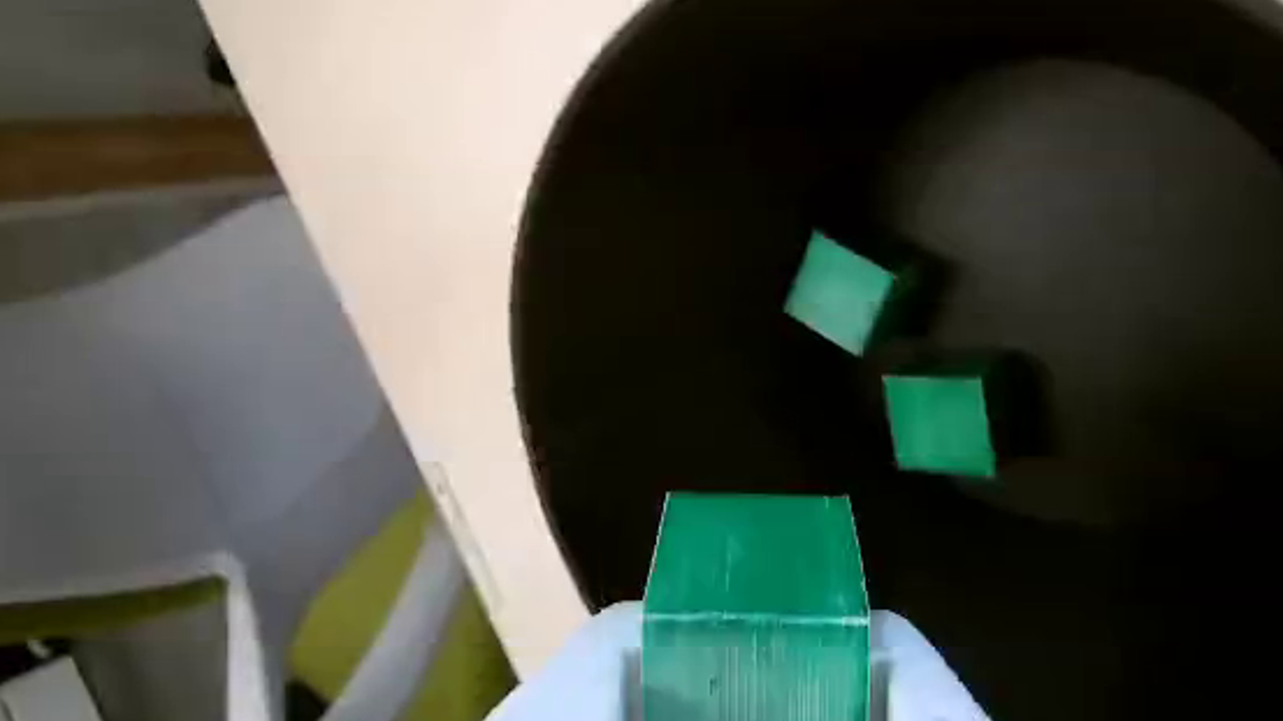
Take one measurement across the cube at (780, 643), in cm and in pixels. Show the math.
Real size ≈ 2.2 cm
Edges: (641, 643), (868, 643)
Size in the image = 868 - 641 = 227 px
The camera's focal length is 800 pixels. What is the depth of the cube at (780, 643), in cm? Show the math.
Distance = focal length * real size / size in the image = 800 * 2.2 / 227 = 7.8 cm
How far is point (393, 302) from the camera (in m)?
0.280
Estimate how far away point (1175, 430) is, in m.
0.156
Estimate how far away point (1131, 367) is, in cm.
15.8
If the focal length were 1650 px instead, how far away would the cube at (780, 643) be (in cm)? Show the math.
Distance = focal length * real size / size in the image = 1650 * 2.2 / 227 = 16.0 cm
